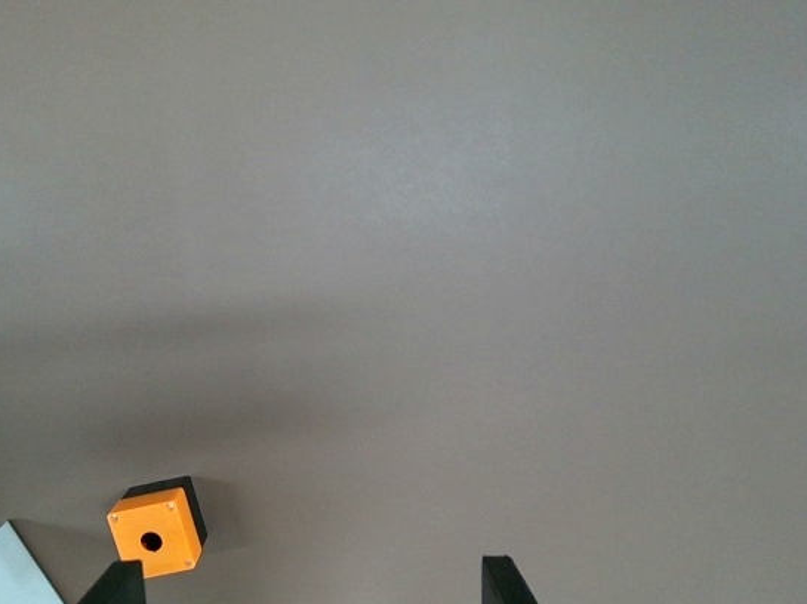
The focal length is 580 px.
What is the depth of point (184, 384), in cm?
60.7
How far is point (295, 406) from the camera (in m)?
0.615
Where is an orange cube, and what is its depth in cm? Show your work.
Location: (157, 530)
Edge pixels: (146, 486), (168, 574)
Apparent span = sqrt((168 - 146)^2 + (574 - 486)^2) = 91 px
Physical span: about 9.4 cm
Depth = focal length * physical span / apparent span = 580 * 9.4 / 91 = 59.9 cm
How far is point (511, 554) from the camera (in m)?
0.660
